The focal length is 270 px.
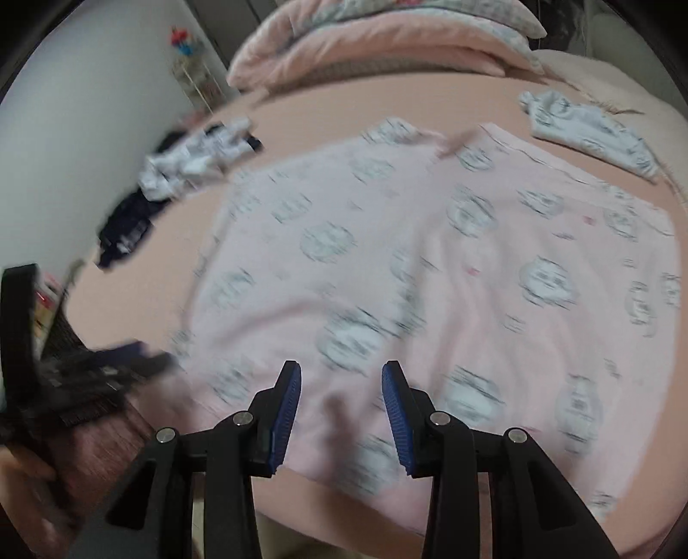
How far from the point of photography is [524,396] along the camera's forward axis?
0.14 m

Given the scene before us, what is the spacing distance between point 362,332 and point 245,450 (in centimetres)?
14.4

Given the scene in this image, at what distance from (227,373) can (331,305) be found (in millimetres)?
111

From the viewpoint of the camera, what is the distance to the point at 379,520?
0.14 m

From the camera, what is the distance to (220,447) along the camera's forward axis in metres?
0.06

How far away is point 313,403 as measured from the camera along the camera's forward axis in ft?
0.59

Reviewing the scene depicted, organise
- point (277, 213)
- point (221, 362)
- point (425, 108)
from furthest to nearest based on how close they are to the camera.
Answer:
1. point (425, 108)
2. point (277, 213)
3. point (221, 362)

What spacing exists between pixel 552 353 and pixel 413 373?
111 mm

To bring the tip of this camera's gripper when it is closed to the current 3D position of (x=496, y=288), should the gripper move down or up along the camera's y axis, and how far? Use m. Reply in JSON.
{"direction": "up", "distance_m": 0.045}

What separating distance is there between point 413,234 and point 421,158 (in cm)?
14.2

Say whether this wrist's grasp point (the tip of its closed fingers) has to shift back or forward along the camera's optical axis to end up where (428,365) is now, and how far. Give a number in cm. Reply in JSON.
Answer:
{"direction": "forward", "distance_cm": 4.6}

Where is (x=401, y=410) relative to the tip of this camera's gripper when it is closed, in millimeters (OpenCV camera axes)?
(18, 2, -44)

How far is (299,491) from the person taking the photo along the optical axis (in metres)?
0.16

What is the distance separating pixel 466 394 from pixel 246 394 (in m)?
0.17

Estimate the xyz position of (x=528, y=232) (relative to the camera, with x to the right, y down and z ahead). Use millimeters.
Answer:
(181, -66, 212)

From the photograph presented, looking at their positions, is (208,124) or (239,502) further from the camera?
(208,124)

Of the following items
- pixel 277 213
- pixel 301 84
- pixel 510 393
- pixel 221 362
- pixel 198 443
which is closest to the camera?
pixel 198 443

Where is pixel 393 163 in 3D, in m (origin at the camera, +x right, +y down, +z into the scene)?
(0.062, -0.175, 0.307)

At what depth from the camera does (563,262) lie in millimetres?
187

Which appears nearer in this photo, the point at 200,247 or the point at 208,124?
the point at 200,247

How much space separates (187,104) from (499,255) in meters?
2.46

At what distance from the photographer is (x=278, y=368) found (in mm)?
202

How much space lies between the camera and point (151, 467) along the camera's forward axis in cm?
5.0

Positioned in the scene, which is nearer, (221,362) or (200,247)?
(221,362)

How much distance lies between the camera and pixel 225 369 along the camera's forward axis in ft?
0.70

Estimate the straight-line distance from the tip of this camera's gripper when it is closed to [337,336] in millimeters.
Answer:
77

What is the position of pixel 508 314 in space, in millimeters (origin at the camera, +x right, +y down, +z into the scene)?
(126, 12, 178)
